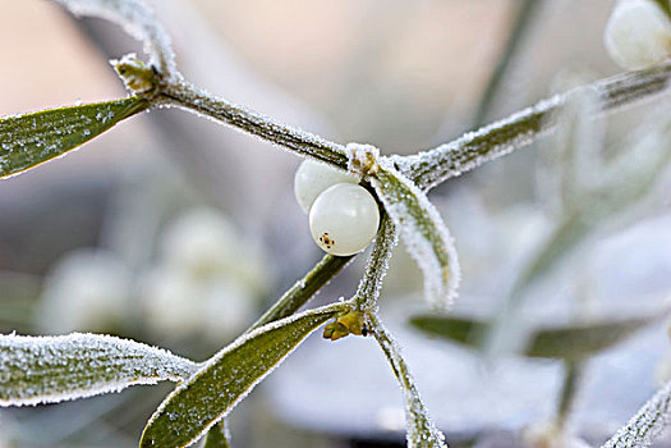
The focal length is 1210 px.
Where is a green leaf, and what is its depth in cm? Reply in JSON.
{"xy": [541, 338], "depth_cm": 21.0}
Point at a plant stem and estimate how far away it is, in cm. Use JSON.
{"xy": [252, 123], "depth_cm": 13.2}
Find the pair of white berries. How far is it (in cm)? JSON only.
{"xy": [336, 208], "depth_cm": 13.8}
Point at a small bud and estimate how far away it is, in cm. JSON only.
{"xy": [136, 74], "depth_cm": 13.2}
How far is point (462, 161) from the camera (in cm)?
14.8
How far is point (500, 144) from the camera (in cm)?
15.2
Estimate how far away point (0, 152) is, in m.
0.134
